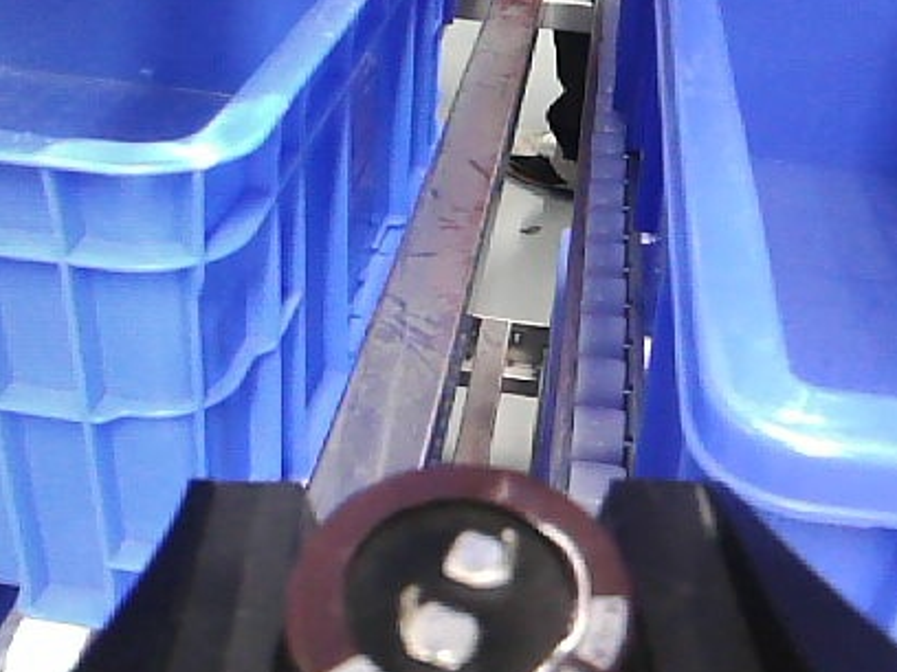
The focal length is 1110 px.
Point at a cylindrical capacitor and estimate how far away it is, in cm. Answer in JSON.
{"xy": [462, 598], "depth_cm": 8.7}
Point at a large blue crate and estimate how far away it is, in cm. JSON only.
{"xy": [95, 124], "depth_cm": 63.3}
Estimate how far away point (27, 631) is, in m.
0.330
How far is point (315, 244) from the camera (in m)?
0.358
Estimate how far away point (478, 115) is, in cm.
63.6
